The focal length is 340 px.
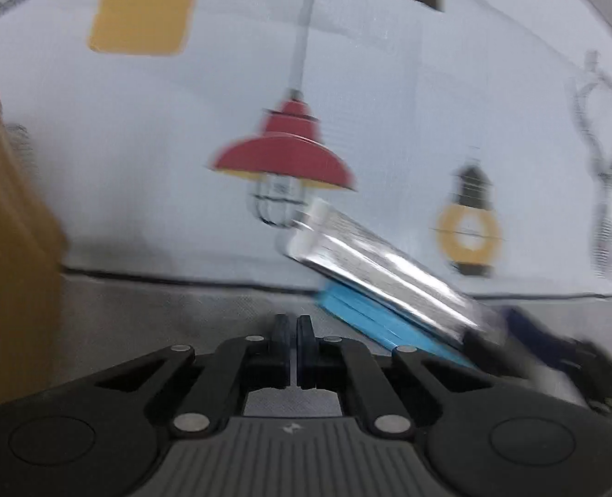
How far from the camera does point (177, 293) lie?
163 millimetres

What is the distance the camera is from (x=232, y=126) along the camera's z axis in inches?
6.84

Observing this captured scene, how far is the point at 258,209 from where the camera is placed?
0.182m

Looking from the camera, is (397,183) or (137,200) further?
(397,183)

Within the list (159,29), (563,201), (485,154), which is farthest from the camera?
(563,201)

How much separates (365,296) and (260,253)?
0.204ft

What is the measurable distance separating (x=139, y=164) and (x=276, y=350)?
4.90 inches

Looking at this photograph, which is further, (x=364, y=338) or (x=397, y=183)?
(x=397, y=183)

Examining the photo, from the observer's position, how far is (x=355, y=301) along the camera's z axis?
0.608ft

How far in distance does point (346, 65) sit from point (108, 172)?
0.483 feet

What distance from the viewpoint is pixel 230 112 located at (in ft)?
0.564

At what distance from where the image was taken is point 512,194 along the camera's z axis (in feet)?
0.756

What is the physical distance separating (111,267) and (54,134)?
0.084m

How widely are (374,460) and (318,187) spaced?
0.157 m

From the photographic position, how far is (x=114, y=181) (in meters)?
0.160

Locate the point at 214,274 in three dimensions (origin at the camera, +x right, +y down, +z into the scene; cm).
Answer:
(-4.7, 1.3, 17.2)

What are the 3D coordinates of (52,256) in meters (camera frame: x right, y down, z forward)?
(-0.121, 0.004, 0.132)

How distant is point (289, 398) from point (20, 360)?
0.124m

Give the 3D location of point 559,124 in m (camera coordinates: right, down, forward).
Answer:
(0.231, -0.110, 0.234)

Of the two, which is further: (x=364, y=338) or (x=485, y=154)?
(x=485, y=154)

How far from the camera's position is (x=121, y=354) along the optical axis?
143 millimetres

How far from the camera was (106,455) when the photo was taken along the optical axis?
0.151ft

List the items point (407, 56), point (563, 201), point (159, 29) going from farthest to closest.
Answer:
point (563, 201) > point (407, 56) > point (159, 29)
